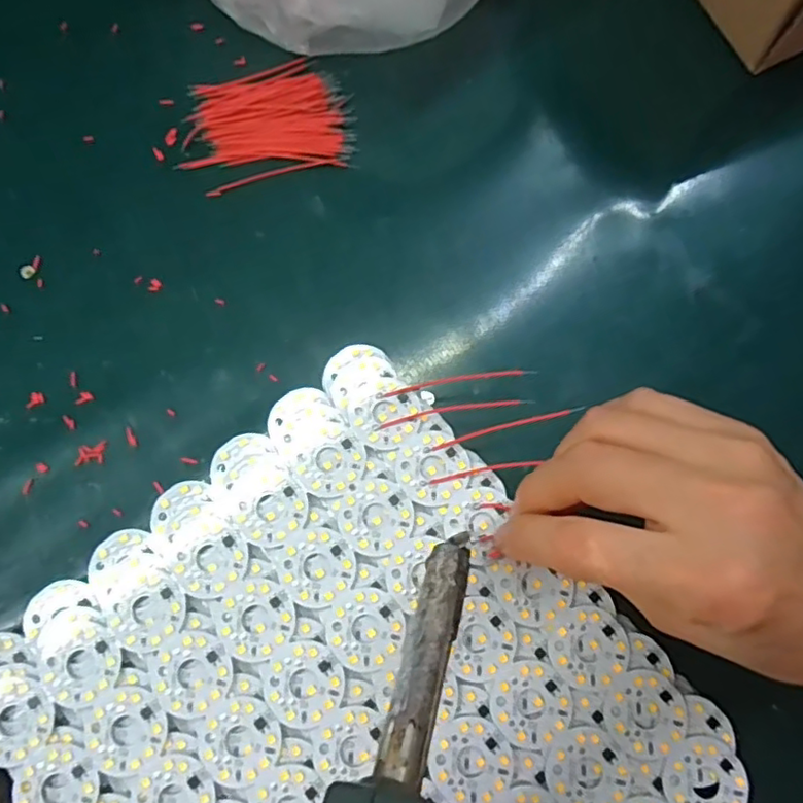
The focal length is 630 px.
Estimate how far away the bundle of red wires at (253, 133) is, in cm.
31.3
